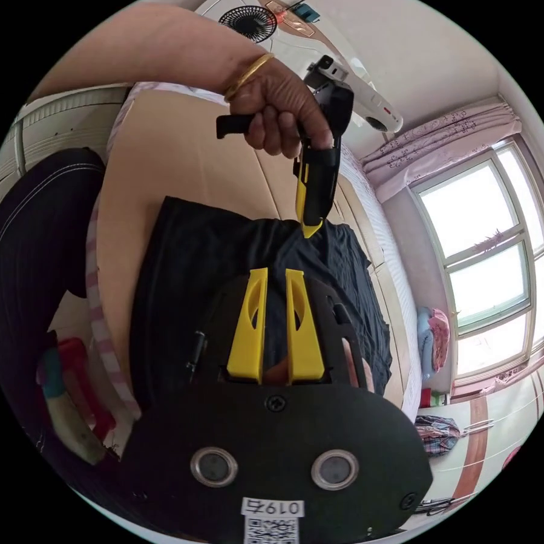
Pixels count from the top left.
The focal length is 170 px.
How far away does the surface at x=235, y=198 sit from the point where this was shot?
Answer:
About 275mm.
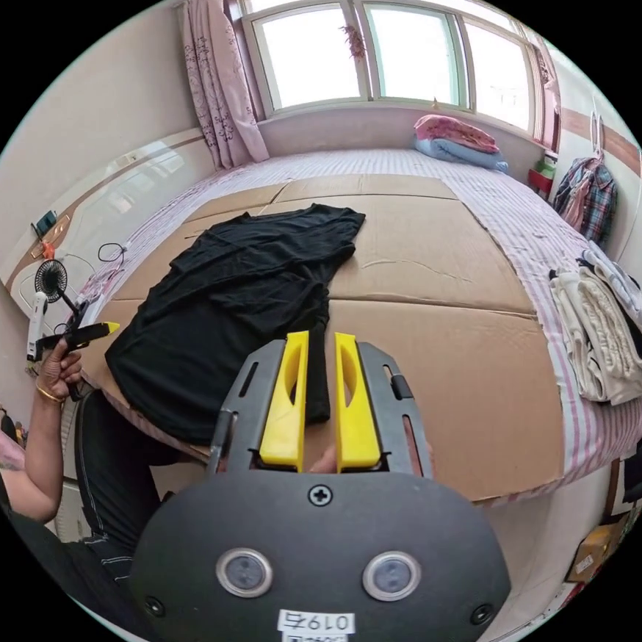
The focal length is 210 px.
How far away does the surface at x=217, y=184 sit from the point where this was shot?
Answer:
About 1607mm.
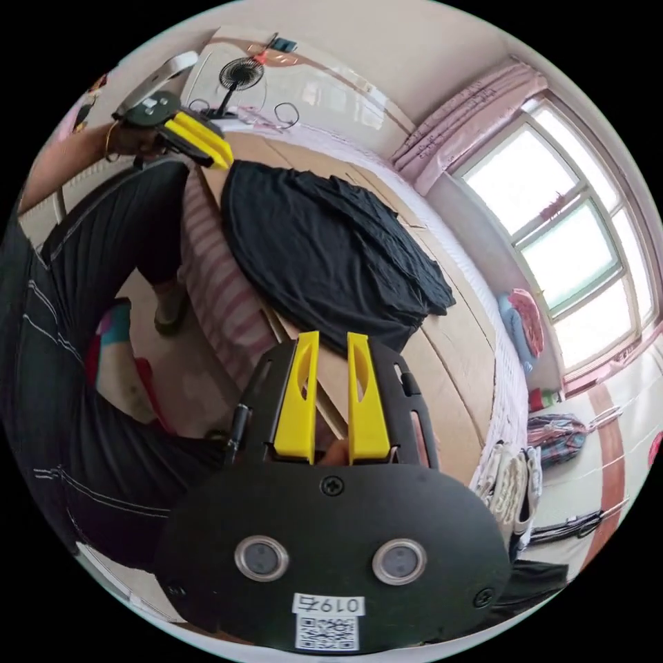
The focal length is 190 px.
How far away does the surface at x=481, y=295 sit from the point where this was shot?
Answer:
About 1301mm.
